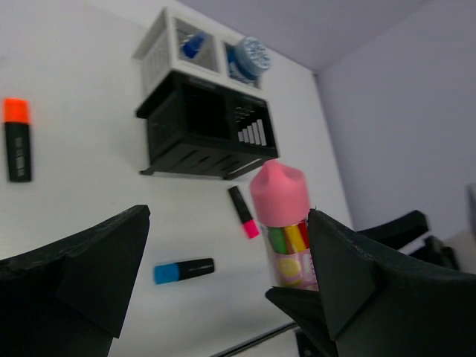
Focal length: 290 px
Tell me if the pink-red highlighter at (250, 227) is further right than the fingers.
Yes.
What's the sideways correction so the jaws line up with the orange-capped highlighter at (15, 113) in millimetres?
266 mm to the left.
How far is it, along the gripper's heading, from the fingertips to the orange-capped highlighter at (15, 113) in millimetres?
203 mm.
